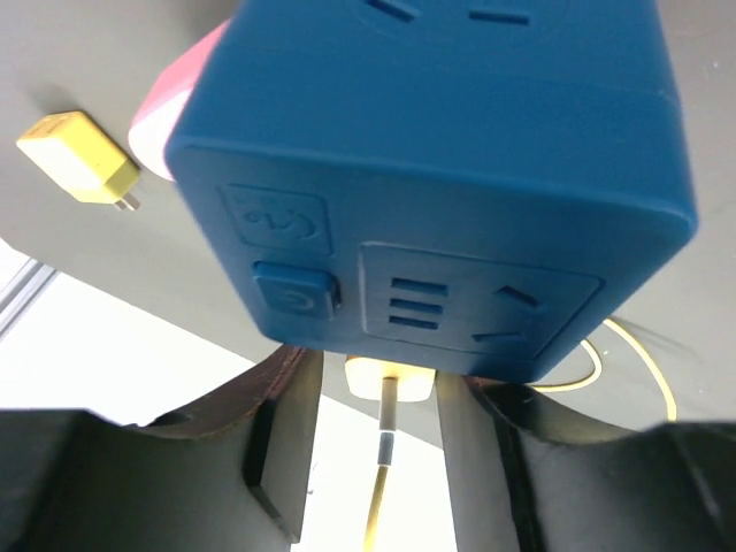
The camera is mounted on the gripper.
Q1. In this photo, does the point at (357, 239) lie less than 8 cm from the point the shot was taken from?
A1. yes

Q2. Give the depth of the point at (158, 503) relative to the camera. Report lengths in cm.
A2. 4.9 cm

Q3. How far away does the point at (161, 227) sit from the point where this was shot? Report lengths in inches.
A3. 12.8 in

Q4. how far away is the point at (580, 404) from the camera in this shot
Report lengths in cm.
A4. 30.7 cm

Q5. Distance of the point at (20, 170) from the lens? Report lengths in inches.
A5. 13.4 in

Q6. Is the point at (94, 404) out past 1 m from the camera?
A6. no

